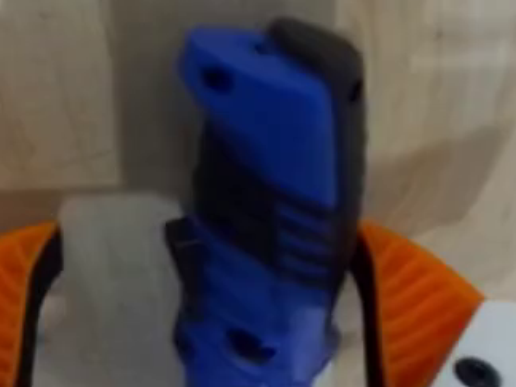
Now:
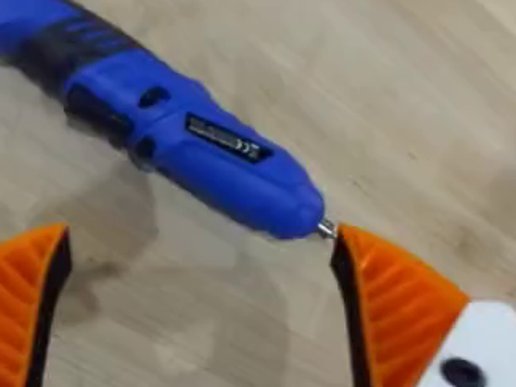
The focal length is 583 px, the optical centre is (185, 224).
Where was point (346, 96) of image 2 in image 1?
hidden
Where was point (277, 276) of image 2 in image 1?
hidden
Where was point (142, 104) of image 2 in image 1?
moved
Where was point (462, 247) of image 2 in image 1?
hidden
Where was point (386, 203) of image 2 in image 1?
hidden
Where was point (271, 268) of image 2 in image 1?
hidden
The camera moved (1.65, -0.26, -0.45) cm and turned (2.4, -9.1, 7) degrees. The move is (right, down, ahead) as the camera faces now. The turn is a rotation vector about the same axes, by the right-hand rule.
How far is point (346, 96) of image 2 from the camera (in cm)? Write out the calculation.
In image 1: hidden, so can't triangulate
Depth by eye ≈ 18.0 cm
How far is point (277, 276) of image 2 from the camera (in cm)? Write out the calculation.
In image 1: hidden, so can't triangulate
Depth by eye ≈ 22.6 cm
